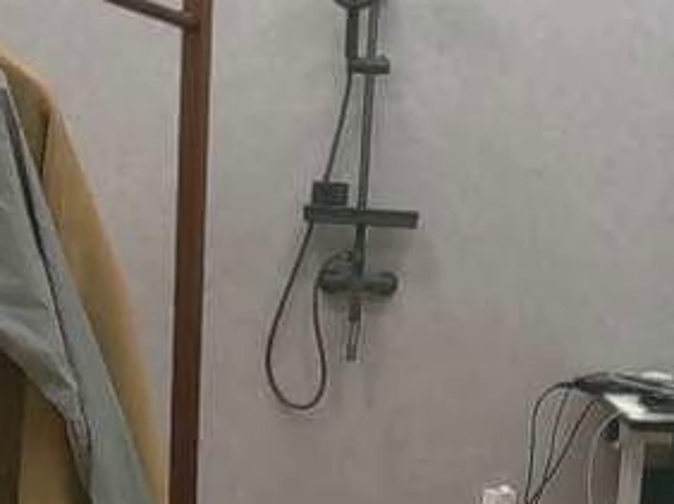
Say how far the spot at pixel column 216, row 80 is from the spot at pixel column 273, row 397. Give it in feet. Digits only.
2.6
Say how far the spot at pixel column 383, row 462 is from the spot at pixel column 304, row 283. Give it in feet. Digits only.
1.6
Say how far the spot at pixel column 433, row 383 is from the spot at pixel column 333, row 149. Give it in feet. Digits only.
2.1
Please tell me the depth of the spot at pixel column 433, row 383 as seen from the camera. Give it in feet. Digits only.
7.8
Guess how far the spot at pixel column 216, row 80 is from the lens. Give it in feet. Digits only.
7.7
